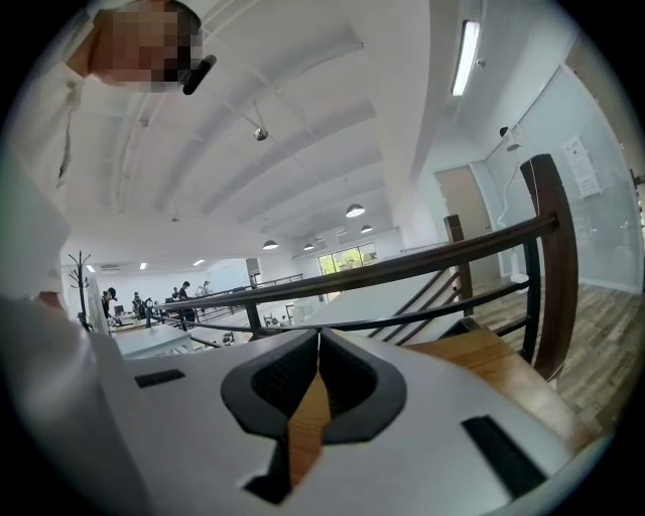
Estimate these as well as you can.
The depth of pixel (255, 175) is 3.43 meters.
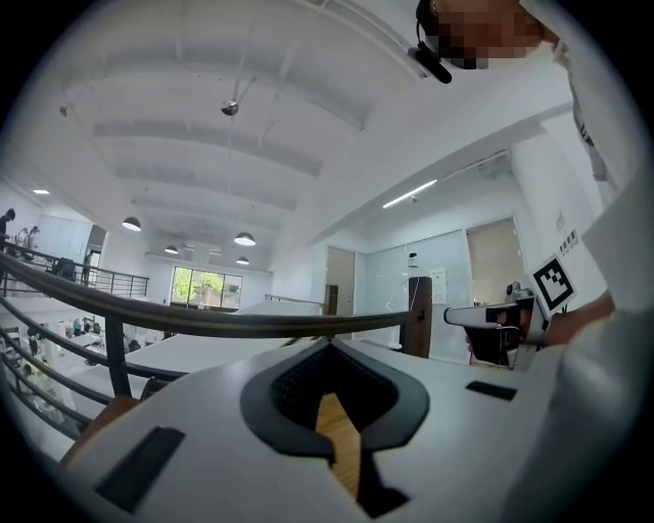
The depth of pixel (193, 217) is 4.15 meters.
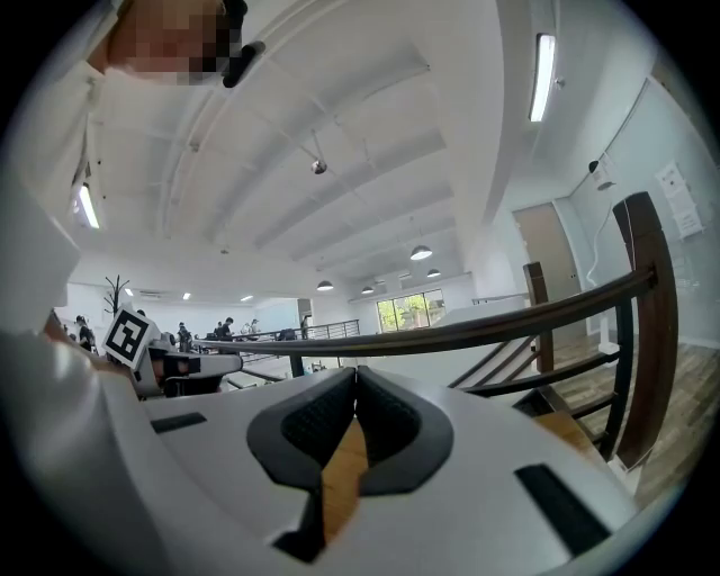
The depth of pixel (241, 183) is 2.55 meters.
